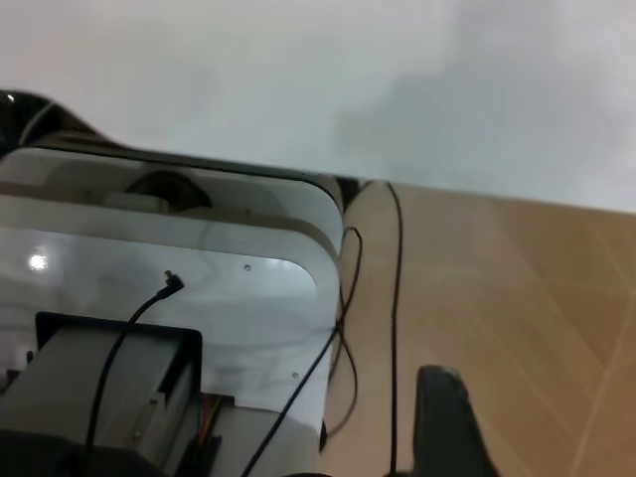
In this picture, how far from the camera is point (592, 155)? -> Roughly 13.7 in.
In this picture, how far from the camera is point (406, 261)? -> Roughly 48.3 in.
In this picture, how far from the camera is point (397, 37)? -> Roughly 12.9 in.
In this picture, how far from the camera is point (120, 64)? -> Roughly 13.5 in.
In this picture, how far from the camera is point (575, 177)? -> Roughly 14.0 in.
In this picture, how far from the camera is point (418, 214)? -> Roughly 46.7 in.
